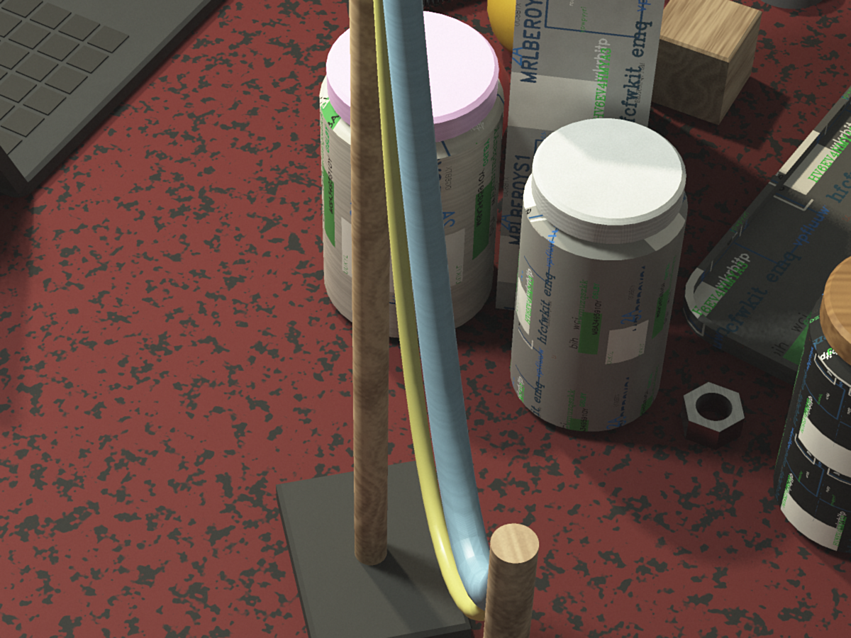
Find the depth of the block at (704, 56).
(1) 0.629 m
(2) 1.063 m
(3) 3.035 m
(4) 1.796 m
-> 2
Work out how far the jar at (597, 273) is from the camera's viewpoint.
(1) 0.866 m
(2) 1.820 m
-> 1
Distance of the surface at (610, 602) from the lens?
(1) 1.522 m
(2) 0.518 m
(3) 0.888 m
-> 3
Please determine how far apart the block at (704, 56) and the nut at (717, 404) are.
(1) 0.083 m
(2) 0.205 m
(3) 0.130 m
(4) 0.053 m
-> 2
how far away is the nut at (717, 404) from the camera in this shot
(1) 0.956 m
(2) 0.526 m
(3) 1.738 m
-> 1
Distance from the jar at (597, 273) to the surface at (598, 120)?
(1) 0.070 m
(2) 0.033 m
-> 1
